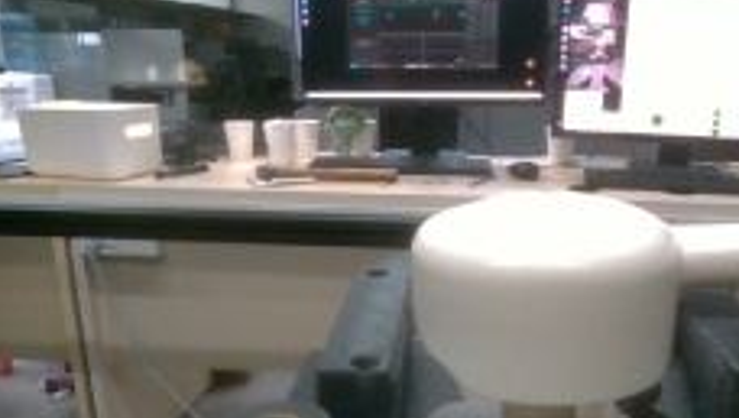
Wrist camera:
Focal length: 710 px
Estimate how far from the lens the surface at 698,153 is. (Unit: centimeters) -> 156.9
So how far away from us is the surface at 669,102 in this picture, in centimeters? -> 154.8
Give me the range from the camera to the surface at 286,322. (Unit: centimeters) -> 153.7
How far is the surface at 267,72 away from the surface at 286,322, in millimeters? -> 3797
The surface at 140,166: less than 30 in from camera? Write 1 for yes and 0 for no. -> 0
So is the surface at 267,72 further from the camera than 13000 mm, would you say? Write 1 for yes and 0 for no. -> 0
